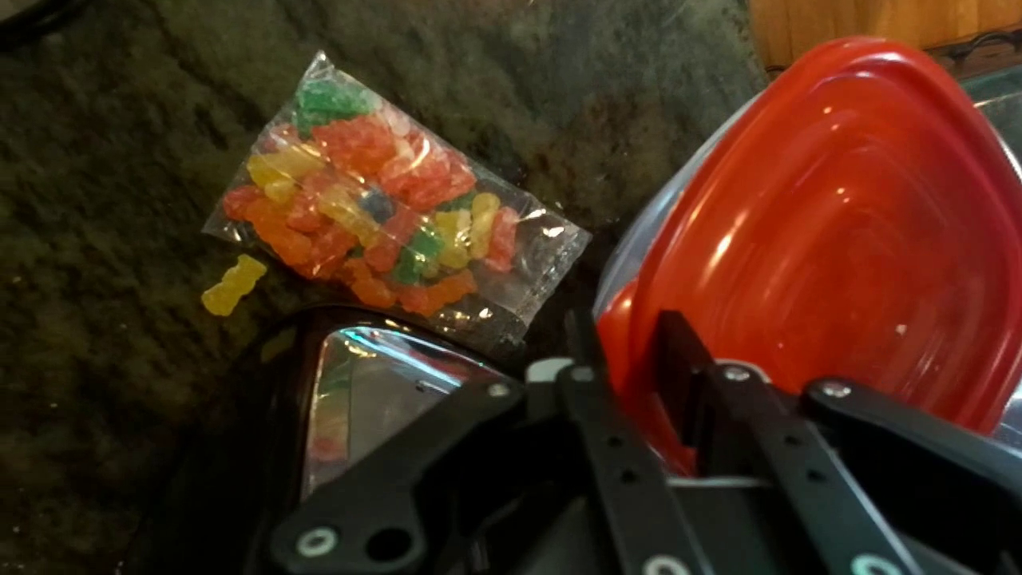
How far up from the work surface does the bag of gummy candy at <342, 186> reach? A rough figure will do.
2 centimeters
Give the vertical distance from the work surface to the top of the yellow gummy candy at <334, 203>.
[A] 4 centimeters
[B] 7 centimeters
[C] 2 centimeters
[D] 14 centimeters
[C] 2 centimeters
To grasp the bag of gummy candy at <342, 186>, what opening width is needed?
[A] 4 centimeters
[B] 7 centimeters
[B] 7 centimeters
